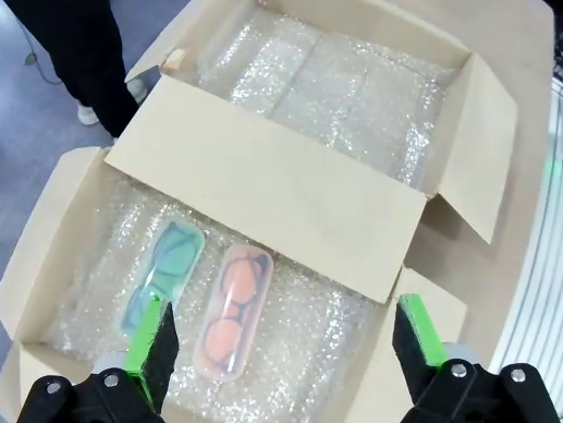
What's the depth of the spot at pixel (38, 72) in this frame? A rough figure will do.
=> 155 cm
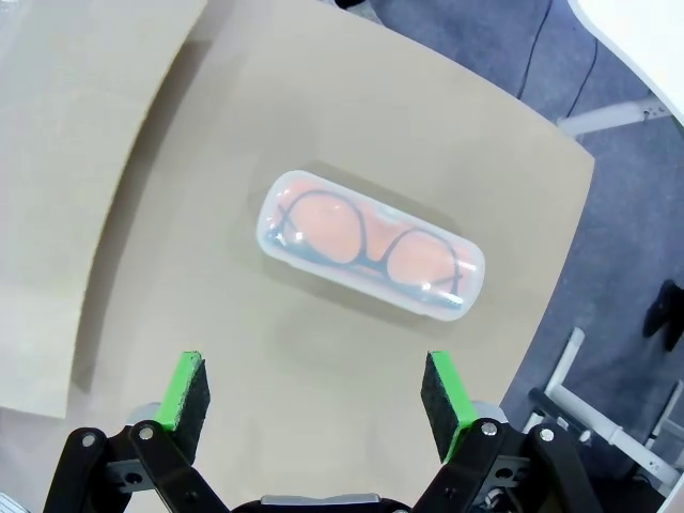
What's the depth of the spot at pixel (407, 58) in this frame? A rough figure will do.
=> 27 cm
